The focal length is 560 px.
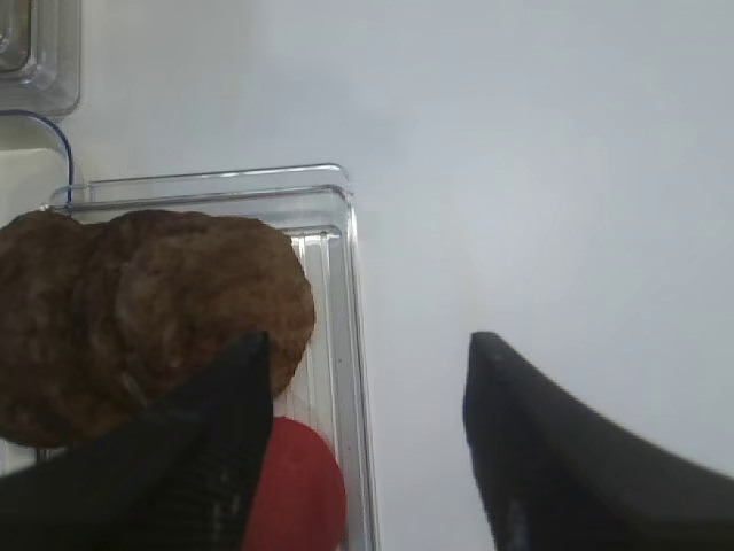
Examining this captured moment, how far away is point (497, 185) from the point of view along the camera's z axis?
289 mm

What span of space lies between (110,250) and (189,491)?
16.3 cm

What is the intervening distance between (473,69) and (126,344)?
21.6 cm

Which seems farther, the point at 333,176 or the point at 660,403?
the point at 660,403

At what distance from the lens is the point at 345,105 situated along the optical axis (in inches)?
11.70

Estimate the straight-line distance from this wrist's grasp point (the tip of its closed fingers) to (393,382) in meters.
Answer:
0.157

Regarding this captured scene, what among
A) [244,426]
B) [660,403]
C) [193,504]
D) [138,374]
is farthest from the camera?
[660,403]

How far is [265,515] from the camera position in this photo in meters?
0.240

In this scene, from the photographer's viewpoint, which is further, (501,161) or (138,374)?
(501,161)

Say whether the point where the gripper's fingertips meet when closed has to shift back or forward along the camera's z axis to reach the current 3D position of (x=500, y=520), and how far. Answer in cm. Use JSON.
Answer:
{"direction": "back", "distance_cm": 2.6}

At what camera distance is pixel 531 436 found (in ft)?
0.259

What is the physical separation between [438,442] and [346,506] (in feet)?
0.171

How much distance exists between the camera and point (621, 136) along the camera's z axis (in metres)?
0.292

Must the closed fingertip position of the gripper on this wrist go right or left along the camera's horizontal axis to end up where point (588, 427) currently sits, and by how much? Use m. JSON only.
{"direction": "right", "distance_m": 0.031}

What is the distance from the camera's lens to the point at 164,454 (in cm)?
7.0

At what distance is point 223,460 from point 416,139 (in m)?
0.231

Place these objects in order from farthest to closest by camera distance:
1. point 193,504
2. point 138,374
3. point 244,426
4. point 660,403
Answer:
point 660,403 → point 138,374 → point 244,426 → point 193,504

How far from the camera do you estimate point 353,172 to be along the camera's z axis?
0.291 m

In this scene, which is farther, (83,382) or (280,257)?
(280,257)

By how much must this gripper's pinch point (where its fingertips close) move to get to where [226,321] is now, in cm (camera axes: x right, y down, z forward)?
(-6.0, 0.2, 11.2)

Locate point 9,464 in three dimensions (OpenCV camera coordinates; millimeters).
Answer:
(-173, 99, 271)

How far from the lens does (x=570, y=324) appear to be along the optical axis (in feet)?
0.911

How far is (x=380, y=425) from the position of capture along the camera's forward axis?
0.272 metres

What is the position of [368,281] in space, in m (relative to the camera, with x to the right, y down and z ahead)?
(-0.001, 0.012, 0.283)

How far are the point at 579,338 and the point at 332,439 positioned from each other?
0.428 feet

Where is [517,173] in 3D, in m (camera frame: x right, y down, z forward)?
(0.076, -0.044, 0.290)

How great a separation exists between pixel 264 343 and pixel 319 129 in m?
0.201
